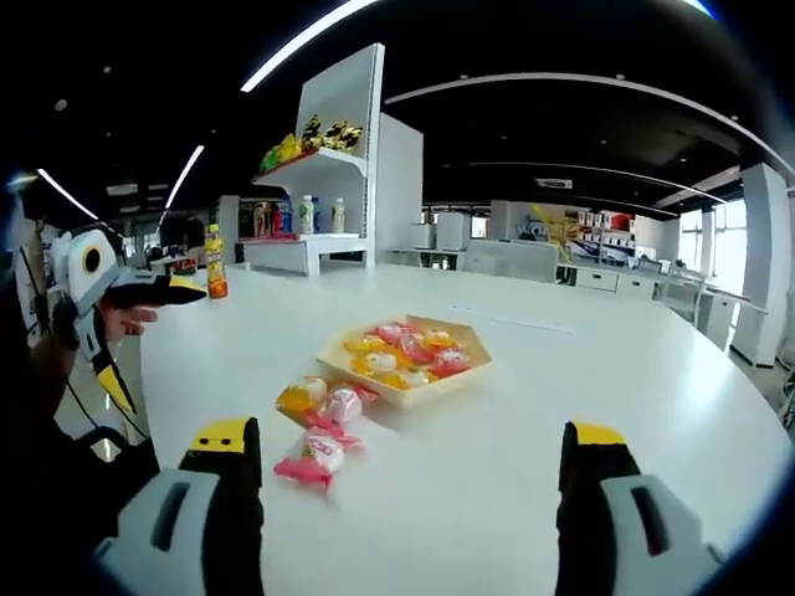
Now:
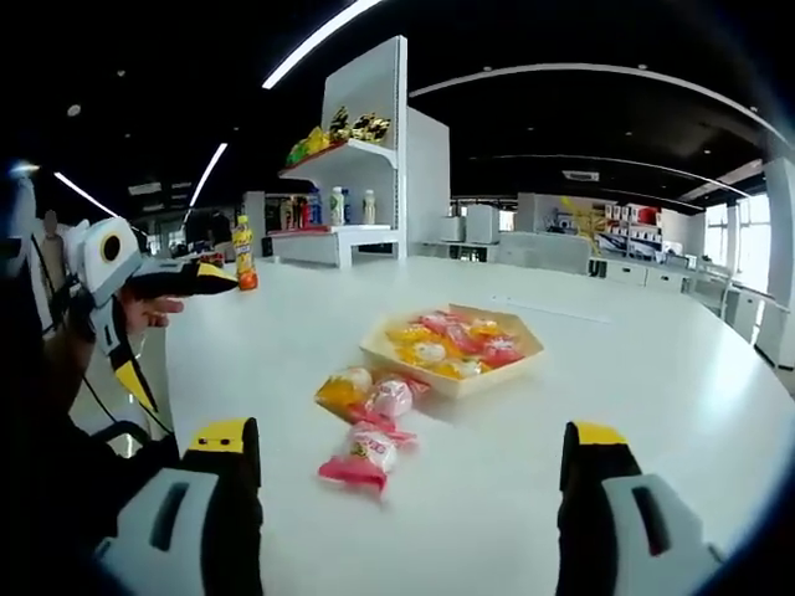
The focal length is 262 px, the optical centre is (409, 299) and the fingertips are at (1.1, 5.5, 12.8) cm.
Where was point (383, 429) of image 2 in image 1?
[333, 434]
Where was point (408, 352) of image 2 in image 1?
[361, 362]
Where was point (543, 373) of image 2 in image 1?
[493, 383]
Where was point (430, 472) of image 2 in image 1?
[375, 475]
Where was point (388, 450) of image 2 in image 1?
[335, 452]
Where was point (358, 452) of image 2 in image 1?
[307, 453]
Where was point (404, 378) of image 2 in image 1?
[354, 387]
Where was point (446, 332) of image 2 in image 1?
[399, 343]
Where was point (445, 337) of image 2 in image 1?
[398, 347]
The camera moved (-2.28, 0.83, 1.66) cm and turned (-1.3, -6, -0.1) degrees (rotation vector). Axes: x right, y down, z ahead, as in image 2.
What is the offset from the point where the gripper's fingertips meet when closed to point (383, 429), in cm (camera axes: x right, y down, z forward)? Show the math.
Same point in image 1: (333, 434)
Lens distortion: too large to triangulate
Depth ≈ 17.7 cm
Right of the camera ≈ -1.9 cm
Down from the camera ≈ 9.7 cm
From the fingertips = (right, down, depth) - fingertips = (-1.9, 9.7, 17.7) - (1.1, 5.5, 12.8) = (-3.0, 4.2, 4.9) cm
Between the fingers? no
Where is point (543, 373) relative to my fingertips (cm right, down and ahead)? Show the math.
Same point in image 1: (493, 383)
Lens distortion: too large to triangulate
Depth ≈ 26.2 cm
Right of the camera ≈ 15.3 cm
Down from the camera ≈ 8.5 cm
From the fingertips = (right, down, depth) - fingertips = (15.3, 8.5, 26.2) - (1.1, 5.5, 12.8) = (14.2, 3.0, 13.4) cm
Between the fingers? no
